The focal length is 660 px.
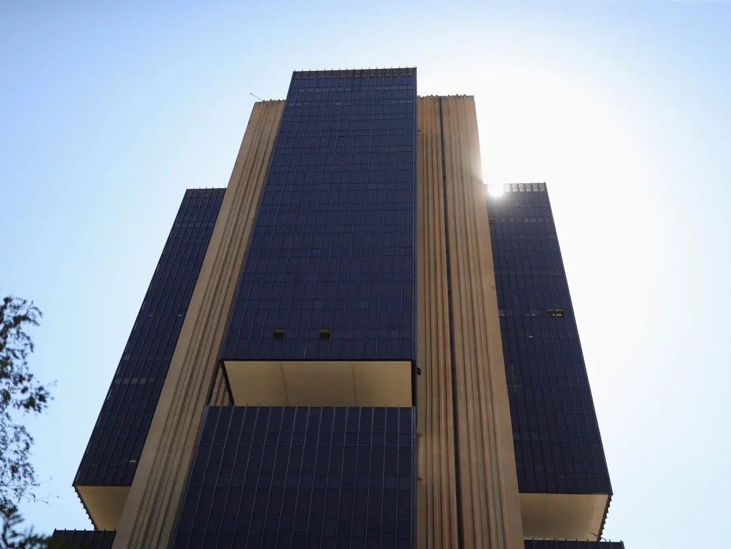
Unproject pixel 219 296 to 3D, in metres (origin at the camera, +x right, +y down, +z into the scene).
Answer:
(-15.86, 2.44, 71.48)

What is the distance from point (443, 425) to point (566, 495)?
28.0 meters

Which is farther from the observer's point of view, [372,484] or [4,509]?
[372,484]

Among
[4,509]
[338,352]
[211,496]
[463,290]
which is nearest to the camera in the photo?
[4,509]

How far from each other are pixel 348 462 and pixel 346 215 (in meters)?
31.6

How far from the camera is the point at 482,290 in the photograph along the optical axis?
234 feet

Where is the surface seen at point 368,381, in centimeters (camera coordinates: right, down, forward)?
(31, 1003, 6205)

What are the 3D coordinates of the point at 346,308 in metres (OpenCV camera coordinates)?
(-1.84, 3.31, 64.60)

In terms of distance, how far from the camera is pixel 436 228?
79602 millimetres

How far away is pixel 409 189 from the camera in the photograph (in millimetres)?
77793

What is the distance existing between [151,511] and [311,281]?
86.1 ft

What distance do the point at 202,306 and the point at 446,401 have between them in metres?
27.9

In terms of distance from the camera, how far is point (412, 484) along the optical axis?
5013cm

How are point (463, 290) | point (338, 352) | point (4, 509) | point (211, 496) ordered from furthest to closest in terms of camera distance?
point (463, 290) → point (338, 352) → point (211, 496) → point (4, 509)

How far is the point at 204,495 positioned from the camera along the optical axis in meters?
50.2

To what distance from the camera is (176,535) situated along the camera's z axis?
158 ft

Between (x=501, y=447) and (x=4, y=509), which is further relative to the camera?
(x=501, y=447)

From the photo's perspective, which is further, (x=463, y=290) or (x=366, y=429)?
(x=463, y=290)

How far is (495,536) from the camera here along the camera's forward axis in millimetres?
50810

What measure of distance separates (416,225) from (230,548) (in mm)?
40658

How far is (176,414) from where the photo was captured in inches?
2395

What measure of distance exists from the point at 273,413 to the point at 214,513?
962 centimetres

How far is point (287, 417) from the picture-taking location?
5514cm
